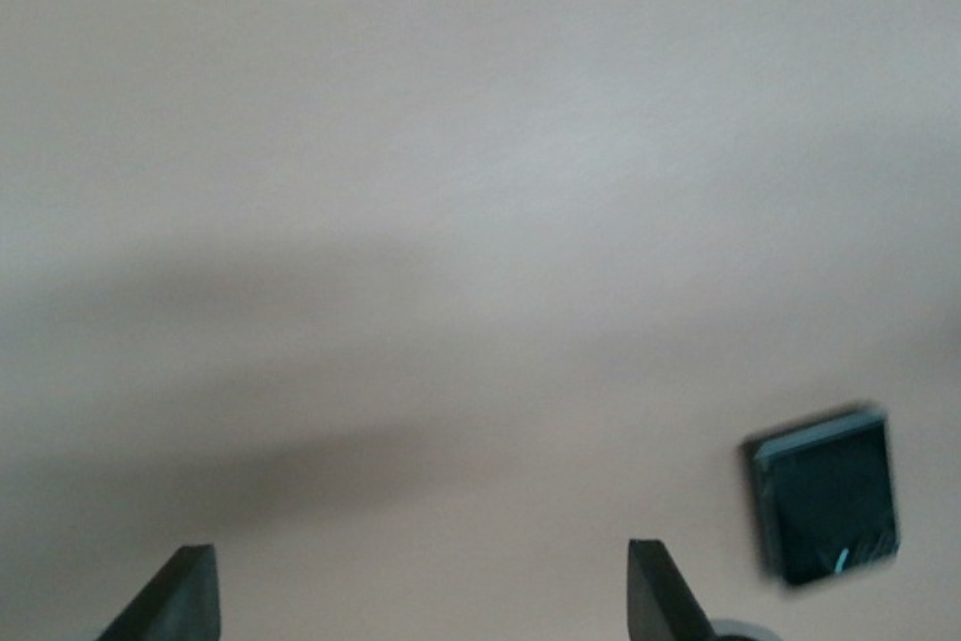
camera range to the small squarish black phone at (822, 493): 346 millimeters
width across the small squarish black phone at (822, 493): 75 millimeters
